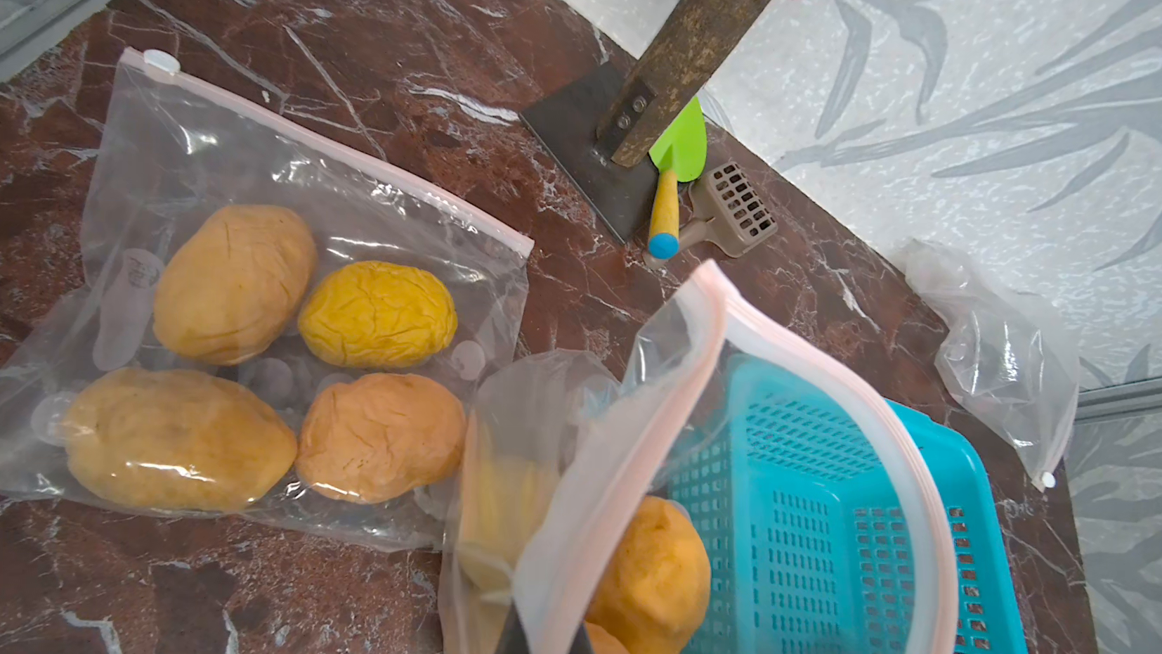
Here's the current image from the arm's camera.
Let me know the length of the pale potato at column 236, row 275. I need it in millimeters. 84 millimeters.
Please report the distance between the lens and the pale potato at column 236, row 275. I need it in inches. 8.9 inches.
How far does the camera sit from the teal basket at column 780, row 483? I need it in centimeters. 41.6 centimeters.
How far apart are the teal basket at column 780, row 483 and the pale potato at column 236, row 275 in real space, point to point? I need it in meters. 0.427 meters.
